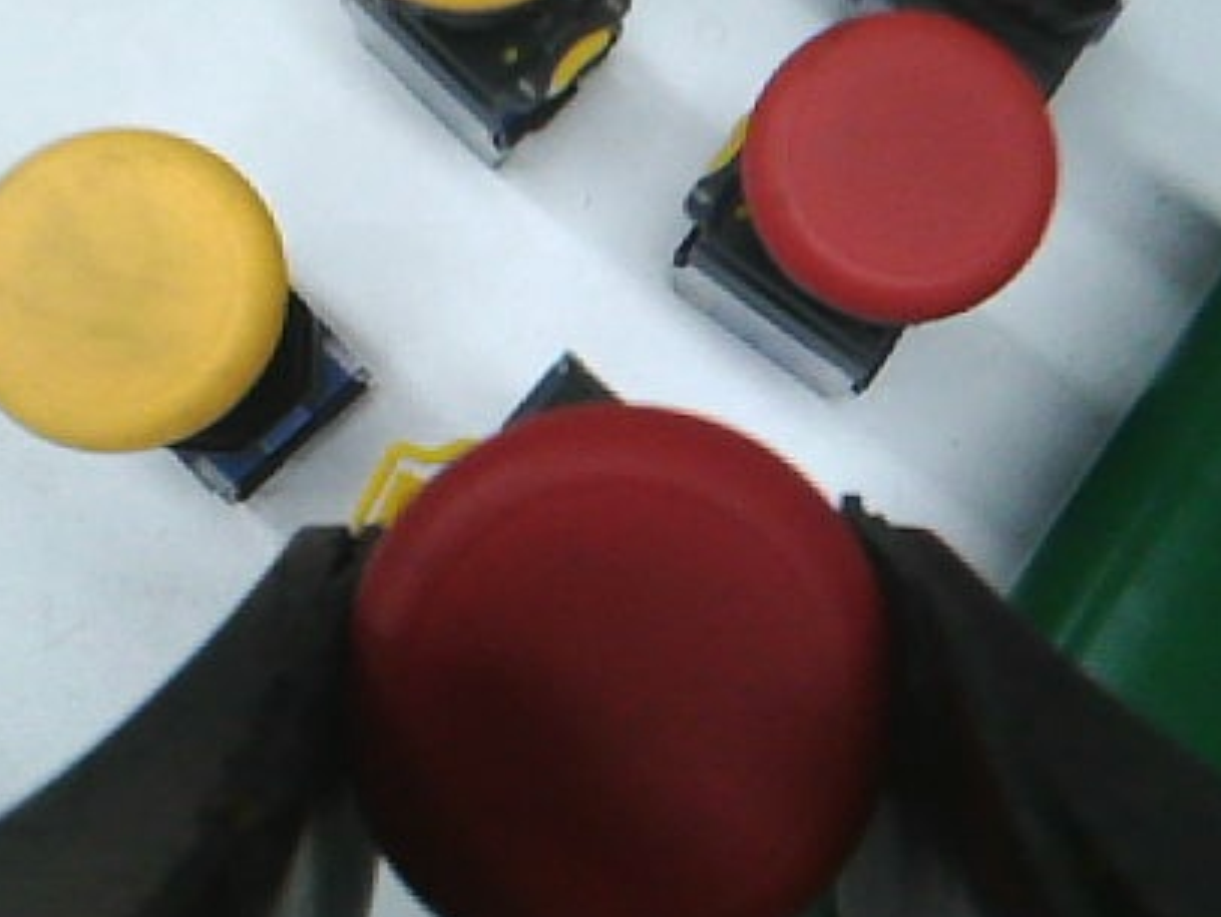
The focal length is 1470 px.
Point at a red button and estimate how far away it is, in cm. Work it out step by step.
Location: (624, 653)
Edge pixels: (356, 693), (885, 693)
Apparent span = 885 - 356 = 529 px
Real span: about 3.8 cm
Distance = focal length * real span / apparent span = 1470 * 3.8 / 529 = 10.6 cm
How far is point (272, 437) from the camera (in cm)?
21.5
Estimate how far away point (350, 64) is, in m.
0.255
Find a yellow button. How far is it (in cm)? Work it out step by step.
Location: (115, 272)
Edge pixels: (120, 130), (120, 449)
Apparent span = 449 - 130 = 319 px
Real span: about 3.7 cm
Distance = focal length * real span / apparent span = 1470 * 3.7 / 319 = 17.1 cm
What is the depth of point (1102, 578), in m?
0.178
